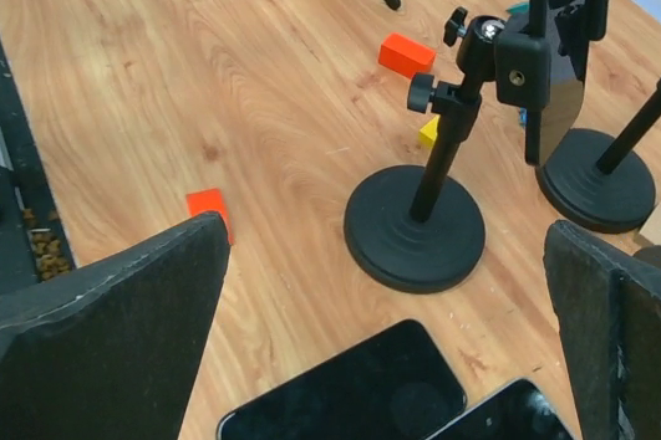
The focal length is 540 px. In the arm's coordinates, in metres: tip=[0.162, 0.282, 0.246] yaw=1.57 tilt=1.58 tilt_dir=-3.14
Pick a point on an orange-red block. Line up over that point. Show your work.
Orange-red block: pixel (405, 57)
Going straight down, the gripper lands at: (325, 431)
Gap right in the picture ~ 0.043 m
Gap up in the picture ~ 0.337 m
Picture right, in the arm's axes = (cos(yaw), sin(yaw)) = (cos(1.57), sin(1.57)) = (0.001, 1.000)
Picture up, in the arm's axes = (-sin(yaw), cos(yaw)) = (-1.000, 0.001)
Move = gap right * picture right + gap up * picture up = 0.043 * (0.001, 1.000) + 0.337 * (-1.000, 0.001) = (-0.337, 0.043) m
Goal = tip + move = (0.162, 0.282) + (-0.337, 0.043) = (-0.175, 0.325) m
Length of the move = sqrt((-0.337)**2 + 0.043**2) = 0.340 m
Already lined up (within 0.02 m)? 0.340 >= 0.02, so no
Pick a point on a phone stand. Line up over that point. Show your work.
Phone stand: pixel (412, 213)
Going straight down, the gripper lands at: (325, 431)
Gap right in the picture ~ 0.050 m
Gap up in the picture ~ 0.152 m
Picture right, in the arm's axes = (cos(yaw), sin(yaw)) = (cos(1.57), sin(1.57)) = (0.001, 1.000)
Picture up, in the arm's axes = (-sin(yaw), cos(yaw)) = (-1.000, 0.001)
Move = gap right * picture right + gap up * picture up = 0.050 * (0.001, 1.000) + 0.152 * (-1.000, 0.001) = (-0.152, 0.050) m
Goal = tip + move = (0.162, 0.282) + (-0.152, 0.050) = (0.010, 0.332) m
Length of the move = sqrt((-0.152)**2 + 0.050**2) = 0.160 m
Already lined up (within 0.02 m)? 0.160 >= 0.02, so no
